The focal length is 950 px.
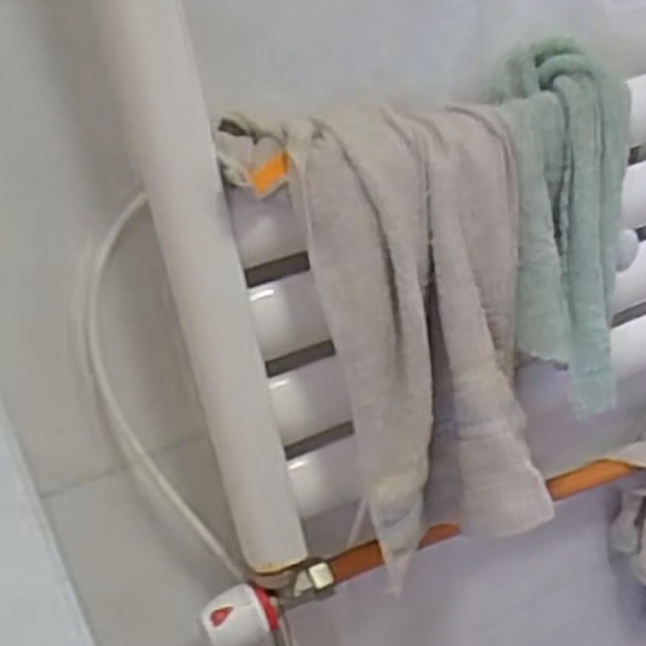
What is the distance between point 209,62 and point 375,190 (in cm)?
13.7

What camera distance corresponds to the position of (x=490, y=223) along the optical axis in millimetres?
621

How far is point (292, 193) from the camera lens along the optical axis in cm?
57.0

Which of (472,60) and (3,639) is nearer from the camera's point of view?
(3,639)

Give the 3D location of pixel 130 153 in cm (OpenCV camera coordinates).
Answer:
(-11.7, -10.4, 60.5)

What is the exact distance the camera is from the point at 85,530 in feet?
2.223

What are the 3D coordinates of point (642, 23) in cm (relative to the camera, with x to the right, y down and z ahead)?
(25.5, -24.0, 74.3)

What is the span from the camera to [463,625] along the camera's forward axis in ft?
2.815

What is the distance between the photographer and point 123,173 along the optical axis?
60.5cm

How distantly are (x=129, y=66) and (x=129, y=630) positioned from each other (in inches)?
15.73

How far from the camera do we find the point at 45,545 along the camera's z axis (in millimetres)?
314

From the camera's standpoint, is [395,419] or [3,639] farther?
[395,419]

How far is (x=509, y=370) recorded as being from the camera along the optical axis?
2.206 feet

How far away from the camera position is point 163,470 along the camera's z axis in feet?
2.177

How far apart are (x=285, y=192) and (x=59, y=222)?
14.2cm

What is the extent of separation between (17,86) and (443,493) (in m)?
0.388

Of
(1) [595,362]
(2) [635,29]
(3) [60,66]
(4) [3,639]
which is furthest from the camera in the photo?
(2) [635,29]

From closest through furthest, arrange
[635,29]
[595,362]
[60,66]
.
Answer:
[60,66] < [595,362] < [635,29]

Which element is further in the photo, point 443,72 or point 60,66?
point 443,72

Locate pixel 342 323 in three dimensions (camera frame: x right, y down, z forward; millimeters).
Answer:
(12, 0, 588)

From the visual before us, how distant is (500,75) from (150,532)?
410 mm

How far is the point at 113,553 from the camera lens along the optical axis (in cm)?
69.3

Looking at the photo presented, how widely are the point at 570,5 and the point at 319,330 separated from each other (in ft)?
1.042
